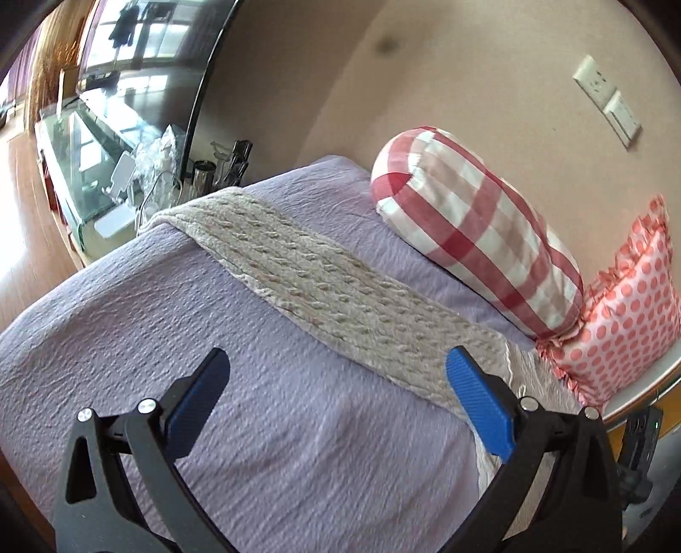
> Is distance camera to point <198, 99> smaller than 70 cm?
Yes
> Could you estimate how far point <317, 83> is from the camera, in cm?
About 42.7 cm
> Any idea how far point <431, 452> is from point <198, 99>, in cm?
About 63.5 cm
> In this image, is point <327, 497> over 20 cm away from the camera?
No
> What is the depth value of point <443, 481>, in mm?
About 151 mm
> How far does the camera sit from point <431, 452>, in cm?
About 16.5 cm
